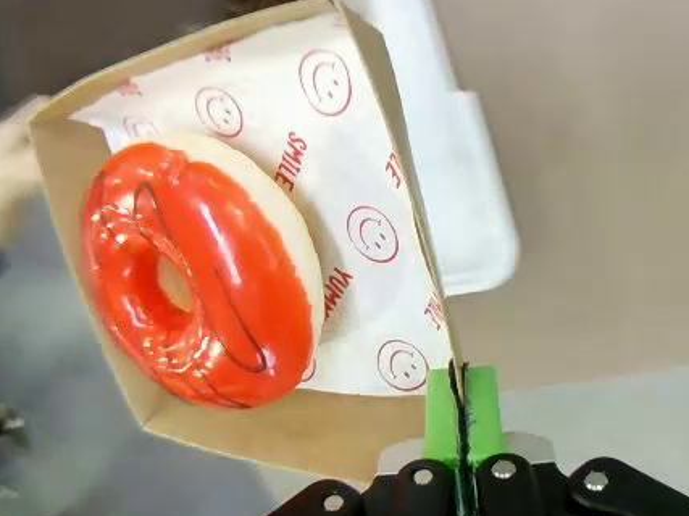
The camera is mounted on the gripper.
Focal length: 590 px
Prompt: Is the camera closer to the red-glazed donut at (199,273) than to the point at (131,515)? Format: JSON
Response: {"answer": true}

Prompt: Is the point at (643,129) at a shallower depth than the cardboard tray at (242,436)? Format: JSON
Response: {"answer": false}

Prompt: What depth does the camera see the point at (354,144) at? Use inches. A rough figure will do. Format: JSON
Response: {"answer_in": 6}

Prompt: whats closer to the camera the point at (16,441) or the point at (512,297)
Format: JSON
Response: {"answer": "point at (512,297)"}

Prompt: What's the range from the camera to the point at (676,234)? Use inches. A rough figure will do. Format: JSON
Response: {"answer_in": 18}

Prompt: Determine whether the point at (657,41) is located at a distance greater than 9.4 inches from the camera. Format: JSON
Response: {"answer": true}

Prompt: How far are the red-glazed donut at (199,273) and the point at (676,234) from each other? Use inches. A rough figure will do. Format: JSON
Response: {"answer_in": 18}

